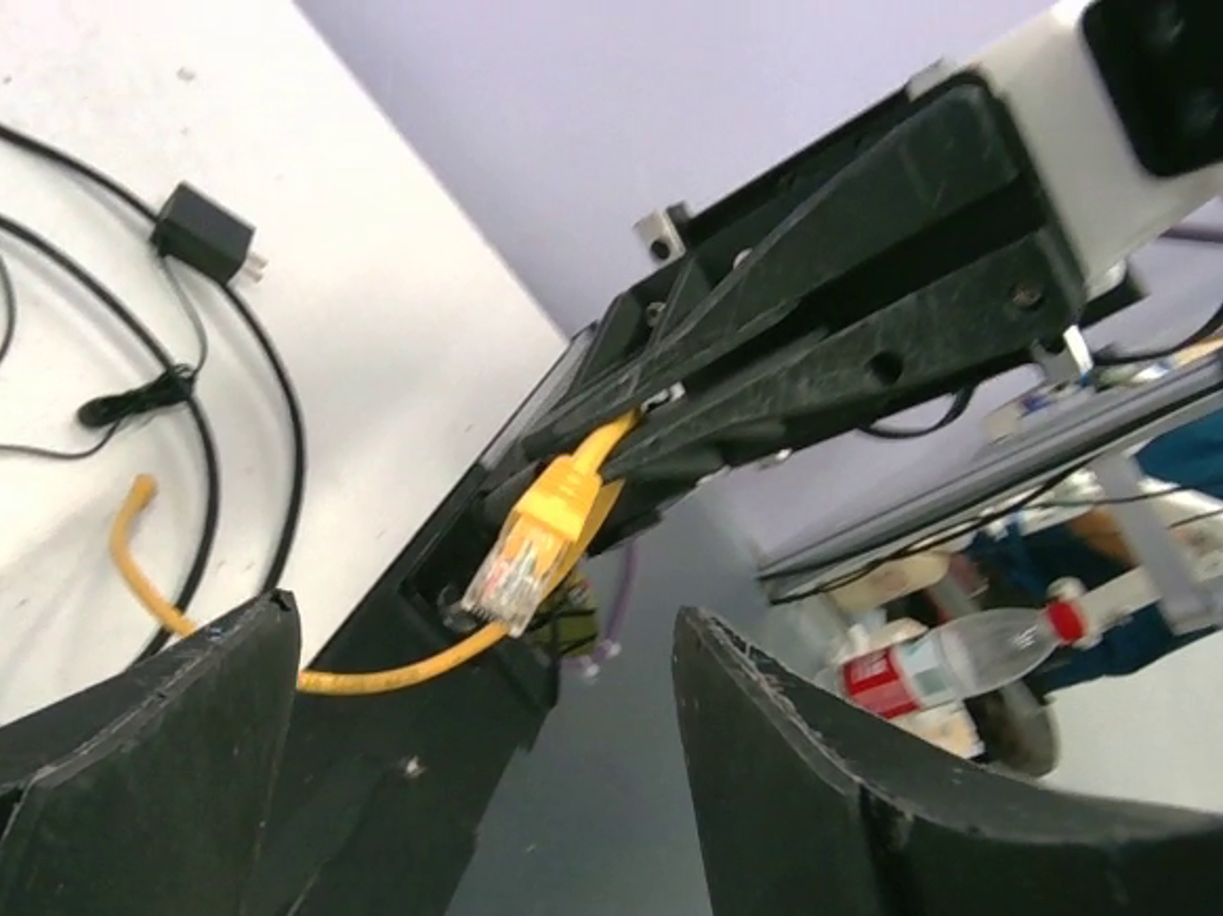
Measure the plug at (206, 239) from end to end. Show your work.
True span ~ 7.3 cm
Edges: (160, 209), (261, 274)
Span in the image = sqrt((261 - 160)**2 + (274 - 209)**2) = 120 px
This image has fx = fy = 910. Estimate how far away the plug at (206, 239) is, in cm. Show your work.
Distance = focal length * true span / span in the image = 910 * 7.3 / 120 = 55.4 cm
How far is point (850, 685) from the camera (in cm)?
81.1
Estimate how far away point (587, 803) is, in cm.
56.4
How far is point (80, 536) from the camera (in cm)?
40.8
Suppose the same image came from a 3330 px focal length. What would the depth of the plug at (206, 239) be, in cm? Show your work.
Distance = focal length * true span / span in the image = 3330 * 7.3 / 120 = 202.6 cm
